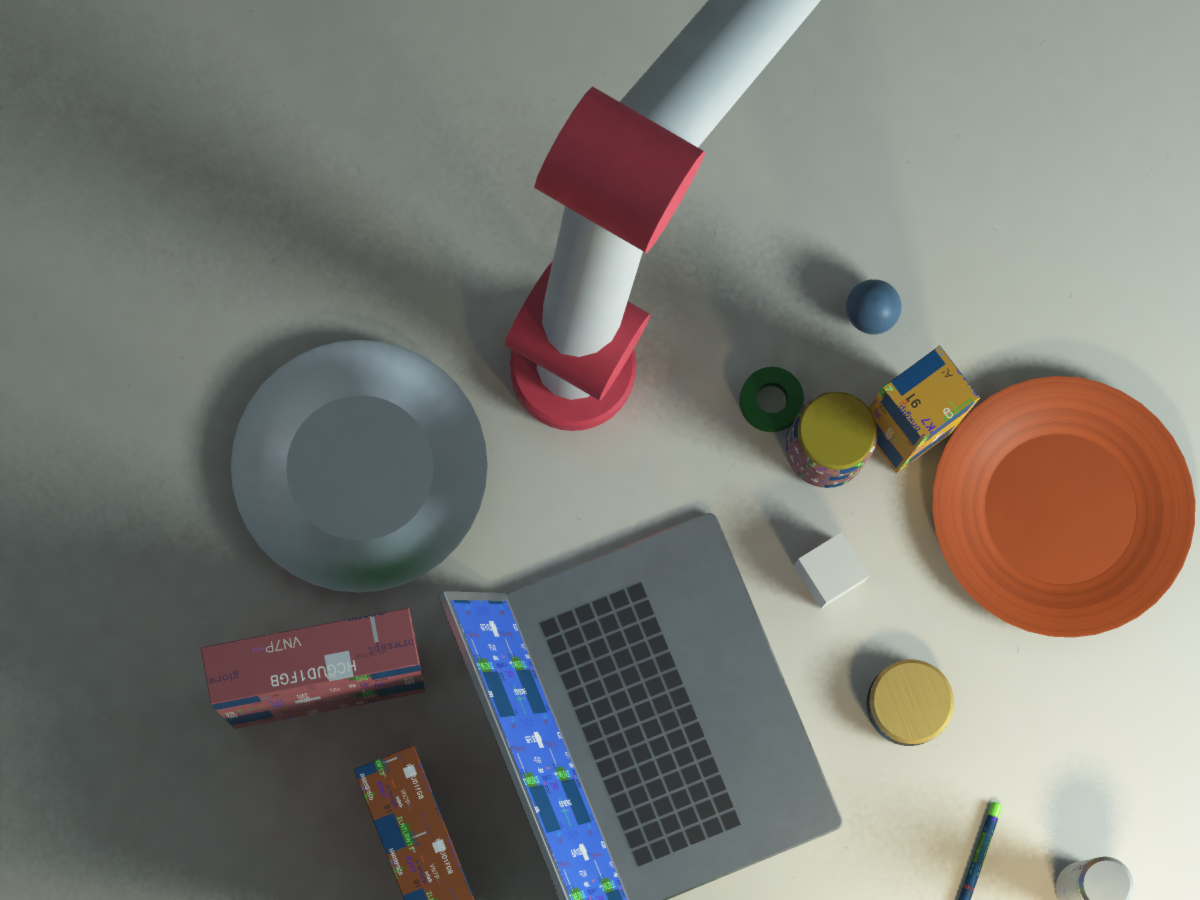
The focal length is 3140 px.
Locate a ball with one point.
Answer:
(873, 306)

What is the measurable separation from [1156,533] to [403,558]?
2.516ft

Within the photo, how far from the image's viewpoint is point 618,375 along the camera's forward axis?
10.469 ft

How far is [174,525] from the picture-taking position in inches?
125.38

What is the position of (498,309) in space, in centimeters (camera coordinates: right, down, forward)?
(-10.4, -14.5, 323.4)

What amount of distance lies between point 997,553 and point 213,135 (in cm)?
91.5

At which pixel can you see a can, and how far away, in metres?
(910, 702), 3.144 metres

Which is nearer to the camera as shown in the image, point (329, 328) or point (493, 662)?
point (493, 662)

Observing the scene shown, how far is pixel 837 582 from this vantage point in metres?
3.145

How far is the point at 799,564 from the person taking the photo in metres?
3.162

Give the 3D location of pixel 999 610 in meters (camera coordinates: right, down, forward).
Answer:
(0.404, 0.162, 3.176)

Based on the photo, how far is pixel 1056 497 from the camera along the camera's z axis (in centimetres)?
321.6

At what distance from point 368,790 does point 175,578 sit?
36.0 cm

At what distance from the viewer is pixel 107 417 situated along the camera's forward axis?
320.1 centimetres

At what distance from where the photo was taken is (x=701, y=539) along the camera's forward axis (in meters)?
3.188

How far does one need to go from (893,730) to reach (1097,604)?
0.821ft

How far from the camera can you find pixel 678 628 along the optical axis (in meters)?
3.172
